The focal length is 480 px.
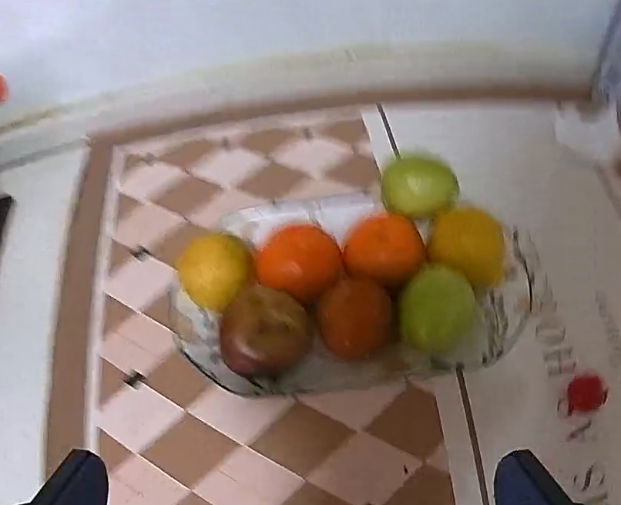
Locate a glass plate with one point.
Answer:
[515, 285]

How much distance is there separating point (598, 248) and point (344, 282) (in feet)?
0.85

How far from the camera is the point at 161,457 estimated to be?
30.9 centimetres

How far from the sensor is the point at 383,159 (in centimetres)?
45.4

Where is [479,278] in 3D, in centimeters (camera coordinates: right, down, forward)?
(12.4, 1.7, 33.1)

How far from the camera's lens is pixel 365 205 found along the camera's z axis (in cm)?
39.1

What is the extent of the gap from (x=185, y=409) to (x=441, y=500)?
198 mm

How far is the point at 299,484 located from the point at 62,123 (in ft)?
1.48

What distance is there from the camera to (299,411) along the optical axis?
0.33m

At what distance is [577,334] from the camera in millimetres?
344

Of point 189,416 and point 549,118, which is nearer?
point 189,416

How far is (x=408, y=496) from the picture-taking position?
0.29 meters

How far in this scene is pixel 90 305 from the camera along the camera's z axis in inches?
15.02

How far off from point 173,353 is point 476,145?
1.163 ft

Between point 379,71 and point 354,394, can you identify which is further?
point 379,71

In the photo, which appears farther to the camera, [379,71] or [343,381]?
[379,71]

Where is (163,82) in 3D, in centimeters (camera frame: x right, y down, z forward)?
(-15.7, -19.0, 47.7)

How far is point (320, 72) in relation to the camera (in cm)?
48.9
